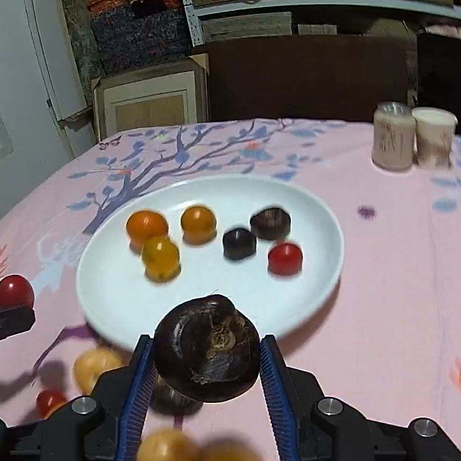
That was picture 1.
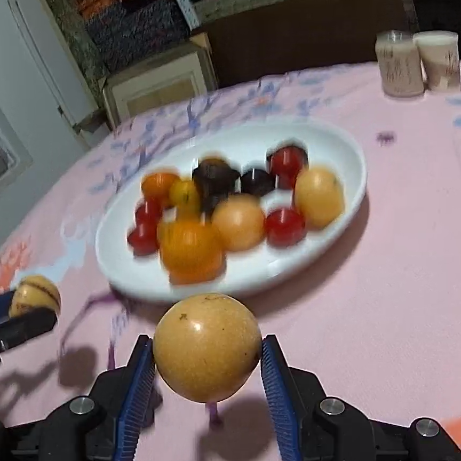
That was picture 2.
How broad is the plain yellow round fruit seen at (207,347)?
~0.037 meters
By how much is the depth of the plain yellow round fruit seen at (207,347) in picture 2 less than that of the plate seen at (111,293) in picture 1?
0.211 meters
